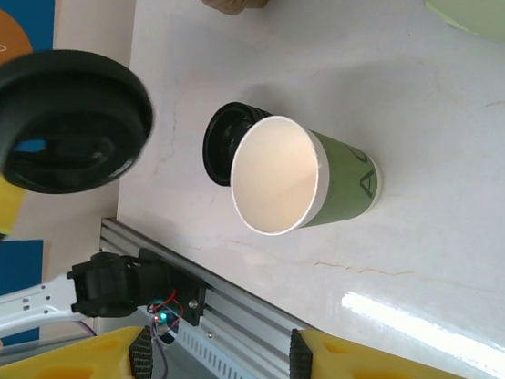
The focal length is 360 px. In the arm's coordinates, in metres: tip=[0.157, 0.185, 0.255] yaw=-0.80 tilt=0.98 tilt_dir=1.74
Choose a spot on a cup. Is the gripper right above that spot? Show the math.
Cup: pixel (297, 179)
Spot straight below the gripper: (494, 271)
Gap right in the image ≈ -0.143 m
Gap up in the image ≈ 0.074 m
Image right, in the arm's axes = (cos(yaw), sin(yaw)) = (cos(-0.80), sin(-0.80)) = (0.697, -0.717)
Image up, in the arm's axes = (-sin(yaw), cos(yaw)) = (0.717, 0.697)
Move = gap right * image right + gap up * image up = -0.143 * (0.697, -0.717) + 0.074 * (0.717, 0.697) = (-0.047, 0.154) m
Target = tip + move = (0.157, 0.185) + (-0.047, 0.154) = (0.110, 0.339) m
Distance to move = sqrt((-0.047)^2 + 0.154^2) = 0.161 m
Lined up (within 0.02 m)? 0.161 >= 0.02, so no
